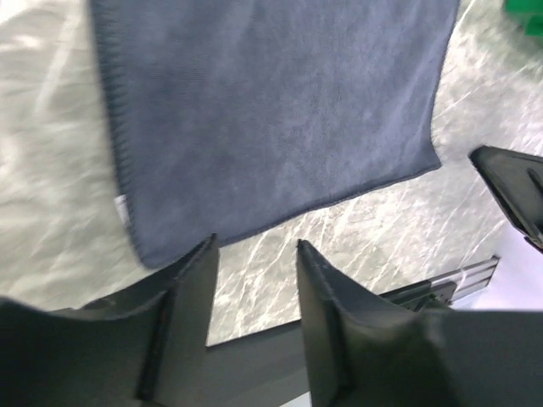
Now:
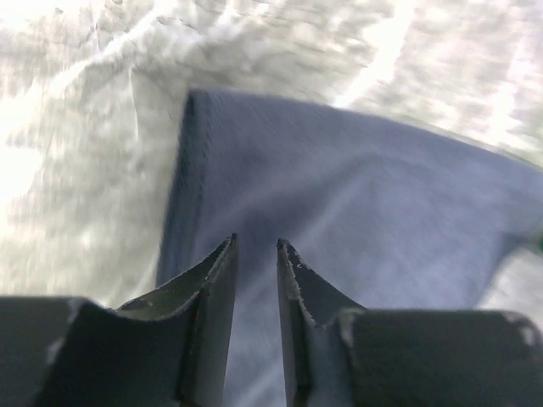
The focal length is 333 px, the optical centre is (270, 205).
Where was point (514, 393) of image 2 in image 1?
on the gripper
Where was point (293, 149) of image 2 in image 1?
out of view
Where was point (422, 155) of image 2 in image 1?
out of view
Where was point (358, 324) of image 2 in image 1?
on the gripper
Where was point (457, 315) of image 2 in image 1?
on the gripper
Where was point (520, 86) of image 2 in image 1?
out of view
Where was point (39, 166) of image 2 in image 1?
out of view
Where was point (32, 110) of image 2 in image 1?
out of view
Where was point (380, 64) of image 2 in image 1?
out of view
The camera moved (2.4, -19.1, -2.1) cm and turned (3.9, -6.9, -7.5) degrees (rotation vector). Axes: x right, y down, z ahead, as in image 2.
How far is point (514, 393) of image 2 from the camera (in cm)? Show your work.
In image 1: it moves with the camera, so can't triangulate
Estimated depth ≈ 2.9 cm
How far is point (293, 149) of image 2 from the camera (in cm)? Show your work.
In image 1: out of view, so can't triangulate
Estimated depth ≈ 16.9 cm
